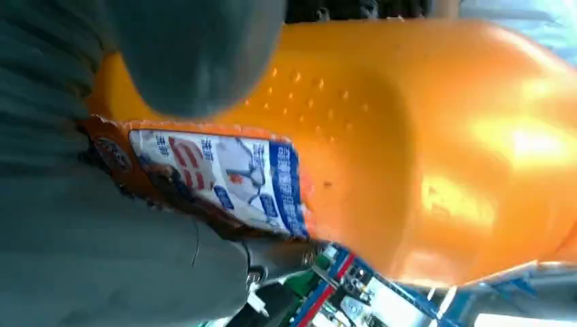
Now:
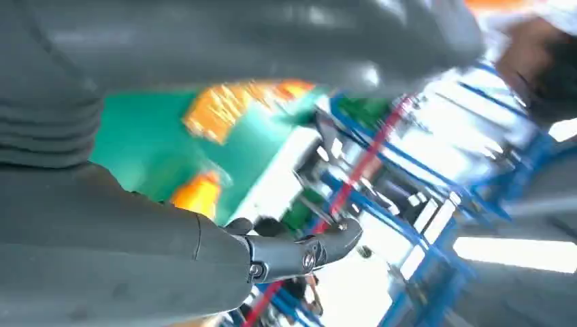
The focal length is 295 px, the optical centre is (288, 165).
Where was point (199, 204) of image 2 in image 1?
hidden
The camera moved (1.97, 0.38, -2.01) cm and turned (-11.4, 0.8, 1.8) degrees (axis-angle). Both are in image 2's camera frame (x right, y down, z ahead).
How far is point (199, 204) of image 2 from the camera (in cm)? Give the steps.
Match in image 1: hidden, so can't triangulate
Estimated depth ≈ 50.0 cm
